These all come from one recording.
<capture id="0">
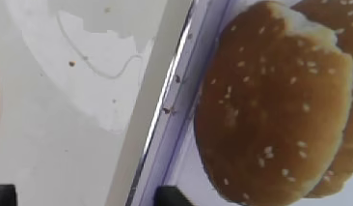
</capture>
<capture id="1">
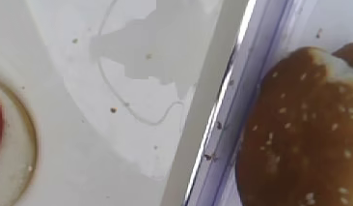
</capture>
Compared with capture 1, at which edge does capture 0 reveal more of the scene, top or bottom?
bottom
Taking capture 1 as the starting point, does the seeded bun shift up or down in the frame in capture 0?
up
